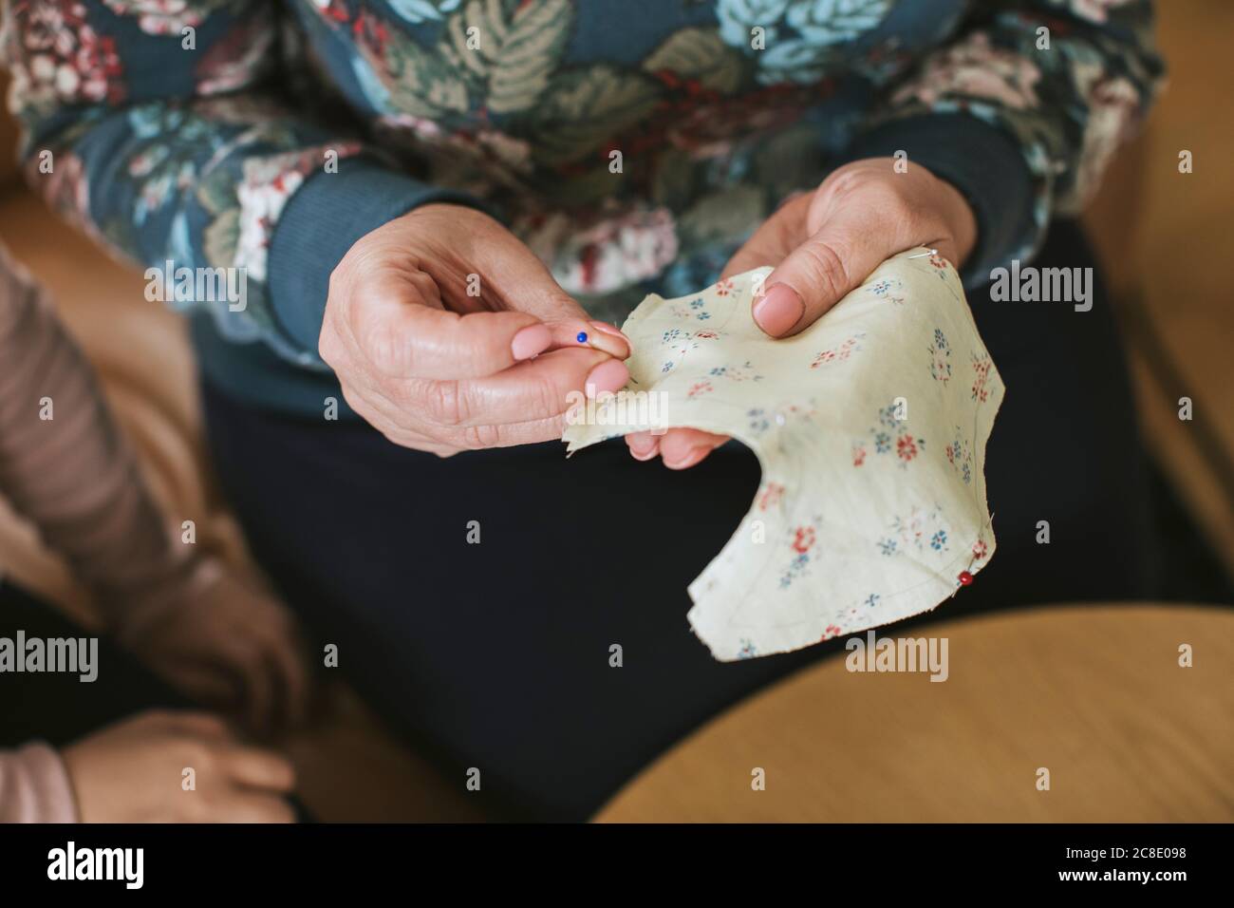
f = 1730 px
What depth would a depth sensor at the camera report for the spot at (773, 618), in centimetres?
63.4 cm
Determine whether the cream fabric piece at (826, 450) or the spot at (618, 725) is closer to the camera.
The cream fabric piece at (826, 450)
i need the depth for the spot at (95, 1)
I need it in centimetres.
82.4 cm
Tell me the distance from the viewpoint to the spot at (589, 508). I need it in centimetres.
89.2 cm
